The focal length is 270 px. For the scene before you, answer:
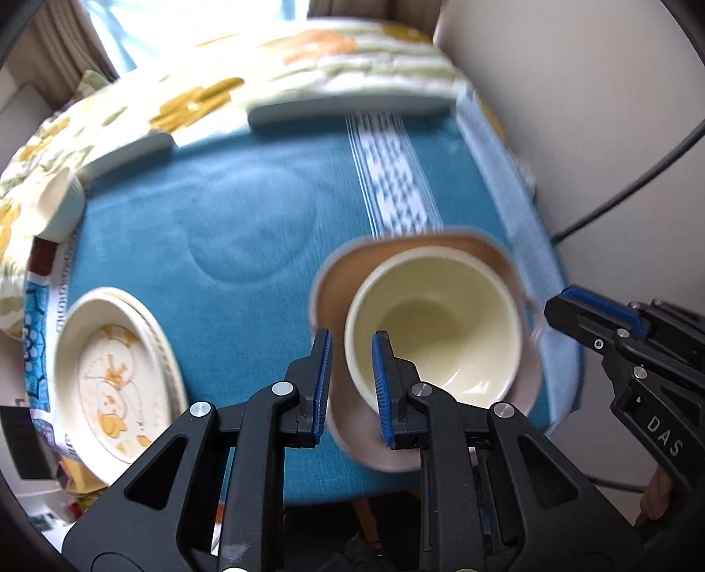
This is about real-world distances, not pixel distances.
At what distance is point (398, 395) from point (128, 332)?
0.220 m

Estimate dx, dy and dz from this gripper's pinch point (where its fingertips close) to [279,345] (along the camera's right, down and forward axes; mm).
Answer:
(-55, 22, 69)

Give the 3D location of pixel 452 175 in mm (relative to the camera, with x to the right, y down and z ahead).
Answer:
(107, -101, 260)

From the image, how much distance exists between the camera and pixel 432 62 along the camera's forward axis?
645 millimetres

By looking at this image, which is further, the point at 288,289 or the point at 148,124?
the point at 148,124

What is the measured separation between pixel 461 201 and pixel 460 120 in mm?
119

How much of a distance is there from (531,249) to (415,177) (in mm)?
134

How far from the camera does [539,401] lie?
180mm

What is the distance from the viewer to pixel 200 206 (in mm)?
235

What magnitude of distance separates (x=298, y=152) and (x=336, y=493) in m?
0.322

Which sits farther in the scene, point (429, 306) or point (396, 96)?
point (396, 96)

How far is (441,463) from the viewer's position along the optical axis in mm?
50

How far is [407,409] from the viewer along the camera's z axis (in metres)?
0.075

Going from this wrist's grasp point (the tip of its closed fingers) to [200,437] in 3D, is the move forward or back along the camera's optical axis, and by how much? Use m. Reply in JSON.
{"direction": "back", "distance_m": 0.076}

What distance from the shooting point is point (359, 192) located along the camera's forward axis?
0.247m

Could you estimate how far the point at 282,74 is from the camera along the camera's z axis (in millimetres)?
578

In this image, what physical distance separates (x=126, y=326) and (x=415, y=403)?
0.225m

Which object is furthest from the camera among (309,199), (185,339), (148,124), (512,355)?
(148,124)

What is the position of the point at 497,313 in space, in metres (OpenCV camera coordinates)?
(0.088, 0.025, 0.145)

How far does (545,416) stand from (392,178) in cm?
27.8

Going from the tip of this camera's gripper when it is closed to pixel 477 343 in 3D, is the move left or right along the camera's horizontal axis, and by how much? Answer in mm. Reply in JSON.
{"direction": "right", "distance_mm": 81}

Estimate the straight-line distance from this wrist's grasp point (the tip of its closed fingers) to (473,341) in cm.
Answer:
8.4

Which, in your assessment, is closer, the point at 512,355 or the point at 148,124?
the point at 512,355

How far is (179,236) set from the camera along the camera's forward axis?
0.224 meters

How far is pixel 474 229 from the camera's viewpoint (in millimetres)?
240

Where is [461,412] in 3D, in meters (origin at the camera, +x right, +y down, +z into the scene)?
(0.035, 0.045, 0.073)

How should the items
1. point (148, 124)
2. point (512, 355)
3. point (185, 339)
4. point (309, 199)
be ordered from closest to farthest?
1. point (512, 355)
2. point (185, 339)
3. point (309, 199)
4. point (148, 124)
